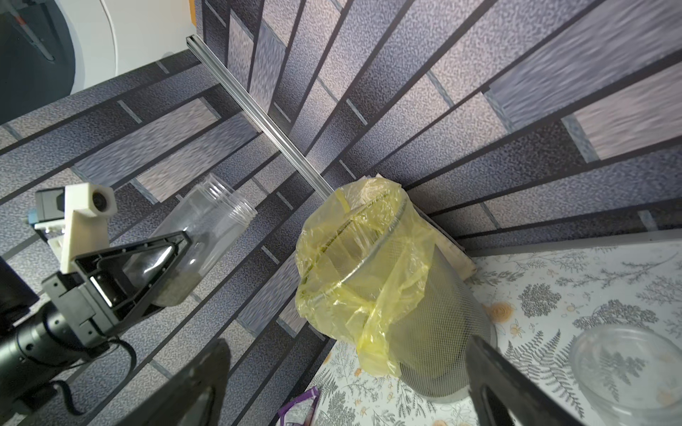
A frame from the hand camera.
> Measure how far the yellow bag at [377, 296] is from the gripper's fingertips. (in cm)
21.2cm
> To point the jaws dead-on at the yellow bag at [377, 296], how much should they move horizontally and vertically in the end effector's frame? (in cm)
4.0cm to the right, then 13.0cm down
